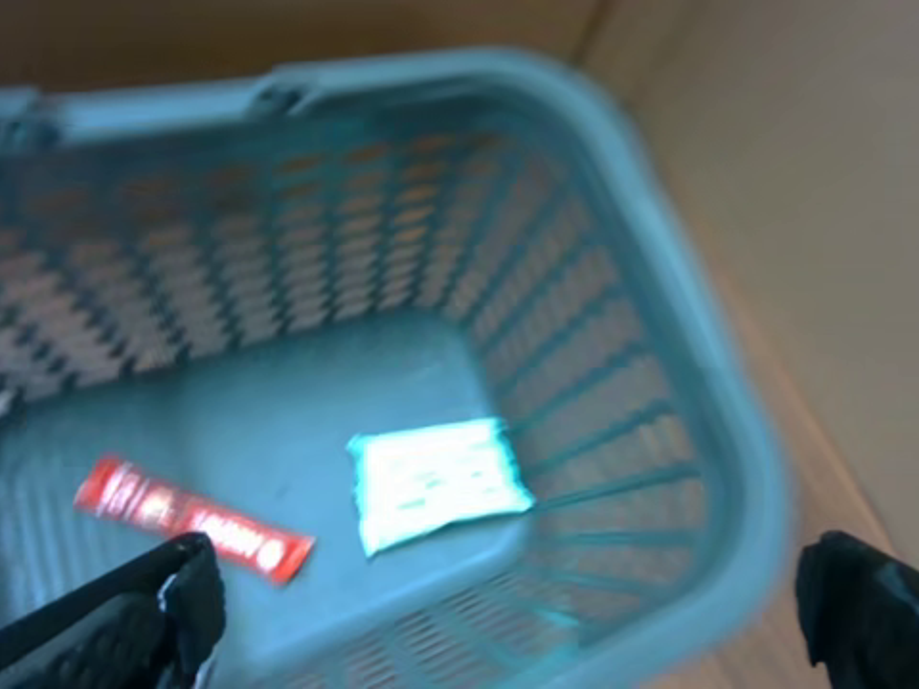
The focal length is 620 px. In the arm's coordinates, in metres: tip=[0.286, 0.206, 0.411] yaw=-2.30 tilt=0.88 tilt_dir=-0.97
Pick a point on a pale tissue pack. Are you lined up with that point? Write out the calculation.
Pale tissue pack: pixel (437, 479)
Spot straight below the gripper: (360, 590)
Offset right in the picture ≈ 0.049 m
Offset up in the picture ≈ 0.080 m
Picture right, in the arm's axes = (cos(yaw), sin(yaw)) = (cos(-2.30), sin(-2.30)) = (-0.666, -0.746)
Picture up, in the arm's axes = (-sin(yaw), cos(yaw)) = (0.746, -0.666)
Move = offset right * picture right + offset up * picture up = 0.049 * (-0.666, -0.746) + 0.080 * (0.746, -0.666) = (0.027, -0.090) m
Target = tip + move = (0.286, 0.206) + (0.027, -0.090) = (0.313, 0.116) m
Distance to move = sqrt(0.027^2 + (-0.090)^2) = 0.094 m
Lined up (within 0.02 m)? 0.094 >= 0.02, so no
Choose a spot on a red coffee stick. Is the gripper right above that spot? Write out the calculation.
Red coffee stick: pixel (123, 496)
Spot straight below the gripper: (360, 590)
Offset right in the picture ≈ -0.164 m
Offset up in the picture ≈ 0.056 m
Picture right, in the arm's axes = (cos(yaw), sin(yaw)) = (cos(-2.30), sin(-2.30)) = (-0.666, -0.746)
Picture up, in the arm's axes = (-sin(yaw), cos(yaw)) = (0.746, -0.666)
Move = offset right * picture right + offset up * picture up = -0.164 * (-0.666, -0.746) + 0.056 * (0.746, -0.666) = (0.151, 0.085) m
Target = tip + move = (0.286, 0.206) + (0.151, 0.085) = (0.437, 0.291) m
Distance to move = sqrt(0.151^2 + 0.085^2) = 0.173 m
Lined up (within 0.02 m)? 0.173 >= 0.02, so no
